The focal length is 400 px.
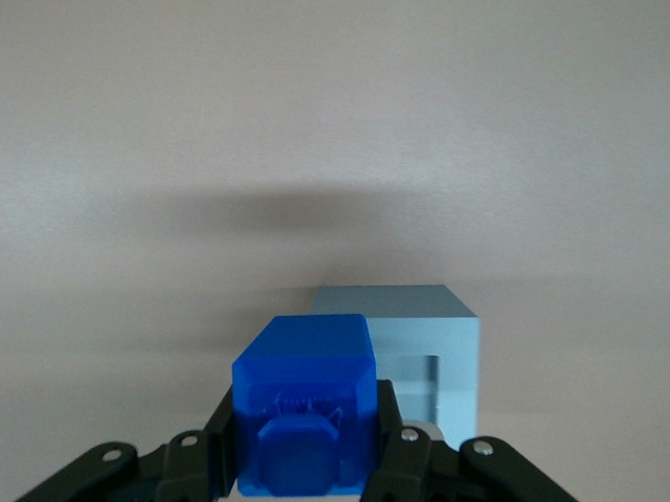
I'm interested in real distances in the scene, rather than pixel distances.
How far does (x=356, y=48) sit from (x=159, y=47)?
13.5 cm

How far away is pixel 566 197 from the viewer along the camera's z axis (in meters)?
0.276

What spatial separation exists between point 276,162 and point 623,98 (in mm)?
239

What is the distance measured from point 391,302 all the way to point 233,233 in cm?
12.3

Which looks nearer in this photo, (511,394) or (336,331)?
(336,331)

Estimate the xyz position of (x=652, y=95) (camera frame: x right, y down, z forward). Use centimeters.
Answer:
(21.0, -10.5, 26.8)

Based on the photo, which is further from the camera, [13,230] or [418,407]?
[13,230]

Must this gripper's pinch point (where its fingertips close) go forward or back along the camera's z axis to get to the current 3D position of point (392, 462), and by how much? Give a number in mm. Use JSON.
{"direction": "back", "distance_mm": 62}

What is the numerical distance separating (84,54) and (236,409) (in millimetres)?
280

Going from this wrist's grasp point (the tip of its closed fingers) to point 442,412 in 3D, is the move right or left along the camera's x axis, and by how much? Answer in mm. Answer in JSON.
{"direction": "right", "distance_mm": 64}

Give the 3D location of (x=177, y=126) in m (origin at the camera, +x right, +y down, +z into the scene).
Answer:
(-0.113, -0.088, 0.279)

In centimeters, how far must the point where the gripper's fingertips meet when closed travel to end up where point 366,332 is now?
3.0

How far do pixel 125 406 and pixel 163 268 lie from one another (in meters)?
0.111

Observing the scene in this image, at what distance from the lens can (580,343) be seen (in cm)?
28.6

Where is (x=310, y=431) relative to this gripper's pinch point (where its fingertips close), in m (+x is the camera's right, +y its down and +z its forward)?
(0.001, -0.002, -0.040)

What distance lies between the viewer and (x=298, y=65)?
0.273 metres

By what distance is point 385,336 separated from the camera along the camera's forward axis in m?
0.208

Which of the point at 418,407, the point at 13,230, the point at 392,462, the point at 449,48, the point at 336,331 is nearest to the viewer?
the point at 392,462

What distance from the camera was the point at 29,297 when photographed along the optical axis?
0.295 metres

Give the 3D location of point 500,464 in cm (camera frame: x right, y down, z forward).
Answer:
(3.7, 4.9, 9.2)

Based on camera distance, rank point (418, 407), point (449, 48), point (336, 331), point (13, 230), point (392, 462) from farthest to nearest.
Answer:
point (13, 230), point (449, 48), point (418, 407), point (336, 331), point (392, 462)

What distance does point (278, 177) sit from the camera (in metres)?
0.281

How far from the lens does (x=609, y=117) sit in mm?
271

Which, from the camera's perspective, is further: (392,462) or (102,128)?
(102,128)

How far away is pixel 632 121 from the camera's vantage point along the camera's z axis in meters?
0.270

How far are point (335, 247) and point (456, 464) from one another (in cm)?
19.5

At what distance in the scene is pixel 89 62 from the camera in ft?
0.908
